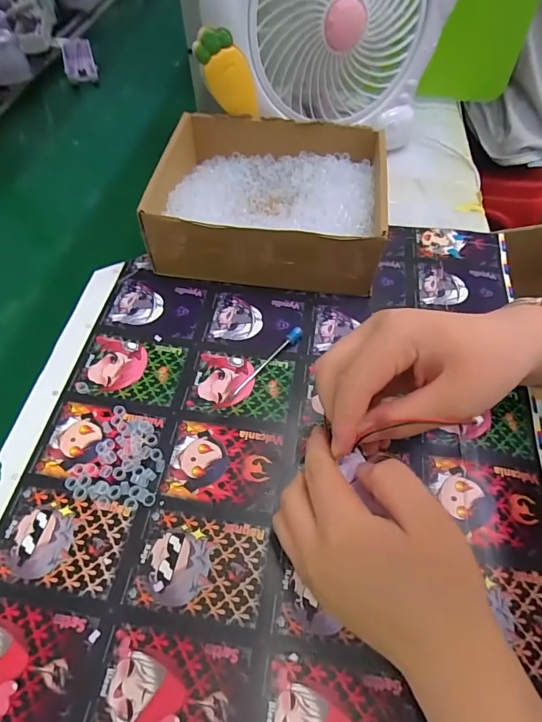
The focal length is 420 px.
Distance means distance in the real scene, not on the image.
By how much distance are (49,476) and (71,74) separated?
2.049 ft

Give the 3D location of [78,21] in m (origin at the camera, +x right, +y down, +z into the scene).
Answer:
(-0.343, -0.605, 0.743)

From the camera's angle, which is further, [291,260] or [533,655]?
[291,260]

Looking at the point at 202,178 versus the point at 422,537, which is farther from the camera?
the point at 202,178

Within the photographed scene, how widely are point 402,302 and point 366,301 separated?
34 millimetres

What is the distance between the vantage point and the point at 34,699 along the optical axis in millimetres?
229

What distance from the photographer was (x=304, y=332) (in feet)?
1.205

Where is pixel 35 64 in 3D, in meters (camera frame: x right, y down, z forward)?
(-0.352, -0.444, 0.625)

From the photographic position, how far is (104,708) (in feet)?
0.749

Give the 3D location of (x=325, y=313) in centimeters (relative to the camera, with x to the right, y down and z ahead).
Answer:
(5.0, -4.4, 38.1)

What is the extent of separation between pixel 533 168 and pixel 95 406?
1.044 meters

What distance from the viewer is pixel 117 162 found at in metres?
0.558

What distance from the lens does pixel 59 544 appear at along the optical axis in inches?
10.72

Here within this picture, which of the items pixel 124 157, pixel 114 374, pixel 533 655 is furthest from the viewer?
pixel 124 157

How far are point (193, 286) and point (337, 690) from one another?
0.320 meters

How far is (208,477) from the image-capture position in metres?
0.299

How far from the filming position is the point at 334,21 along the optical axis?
39.4 cm

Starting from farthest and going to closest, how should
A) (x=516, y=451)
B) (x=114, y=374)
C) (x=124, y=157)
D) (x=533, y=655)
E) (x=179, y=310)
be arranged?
(x=124, y=157), (x=179, y=310), (x=114, y=374), (x=516, y=451), (x=533, y=655)

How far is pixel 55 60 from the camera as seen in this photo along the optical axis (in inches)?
24.92

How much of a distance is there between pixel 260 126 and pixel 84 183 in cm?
25.8

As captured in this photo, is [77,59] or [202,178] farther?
[77,59]

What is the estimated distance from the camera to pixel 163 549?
273 millimetres

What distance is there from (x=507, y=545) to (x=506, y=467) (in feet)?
0.179
